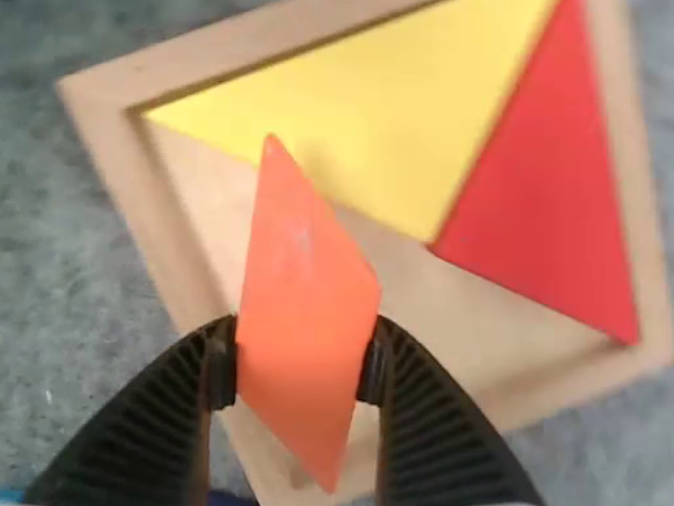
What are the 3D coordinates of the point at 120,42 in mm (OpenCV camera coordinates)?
(-45, -44, 121)

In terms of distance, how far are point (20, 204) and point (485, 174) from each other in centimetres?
10.5

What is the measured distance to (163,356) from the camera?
4.18 inches

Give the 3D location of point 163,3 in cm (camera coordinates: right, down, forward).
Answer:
(-3.6, -5.2, 12.1)

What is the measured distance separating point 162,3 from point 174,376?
0.08 m

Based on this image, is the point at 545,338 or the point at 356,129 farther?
the point at 545,338

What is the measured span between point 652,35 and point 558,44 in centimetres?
3.2

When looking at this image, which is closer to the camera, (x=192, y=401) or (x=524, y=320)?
(x=192, y=401)

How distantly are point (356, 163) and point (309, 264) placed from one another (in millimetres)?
34

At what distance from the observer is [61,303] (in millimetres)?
134

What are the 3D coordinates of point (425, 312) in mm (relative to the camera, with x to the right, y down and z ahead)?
(23, 15, 157)

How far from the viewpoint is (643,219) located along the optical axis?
155mm

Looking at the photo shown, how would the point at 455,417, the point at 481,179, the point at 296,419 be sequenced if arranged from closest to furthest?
the point at 455,417, the point at 296,419, the point at 481,179

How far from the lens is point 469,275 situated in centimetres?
15.6

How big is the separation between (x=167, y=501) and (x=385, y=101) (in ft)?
0.30

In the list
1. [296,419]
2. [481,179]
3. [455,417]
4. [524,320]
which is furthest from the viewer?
[524,320]

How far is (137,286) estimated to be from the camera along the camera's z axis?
5.40 inches

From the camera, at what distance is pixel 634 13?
0.15m

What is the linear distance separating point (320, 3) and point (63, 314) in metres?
0.09

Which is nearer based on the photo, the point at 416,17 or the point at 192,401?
the point at 192,401

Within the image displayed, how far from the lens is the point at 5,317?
13.2 centimetres

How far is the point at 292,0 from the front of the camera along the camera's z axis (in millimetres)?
122

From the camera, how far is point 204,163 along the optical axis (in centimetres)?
12.7
